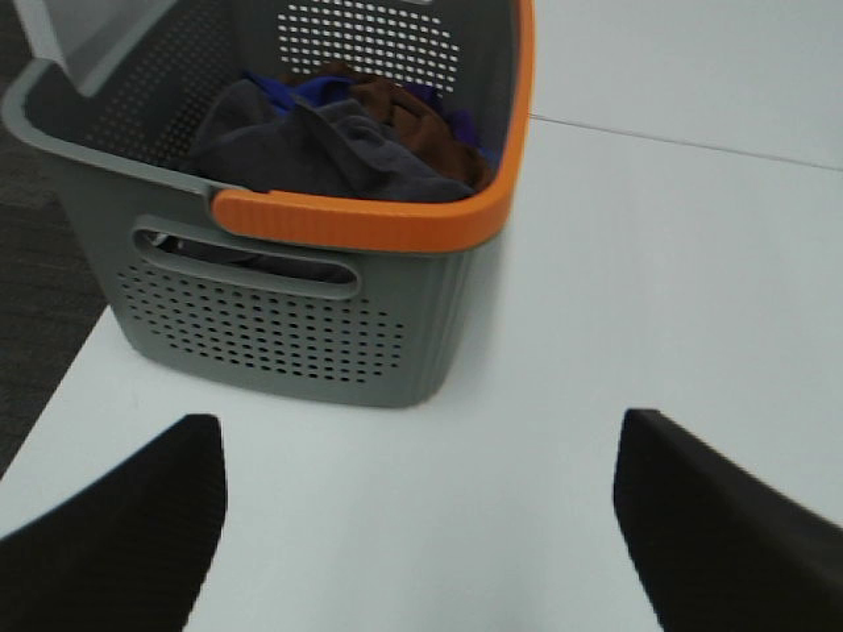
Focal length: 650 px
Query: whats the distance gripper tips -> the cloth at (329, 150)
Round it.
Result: About 0.36 metres
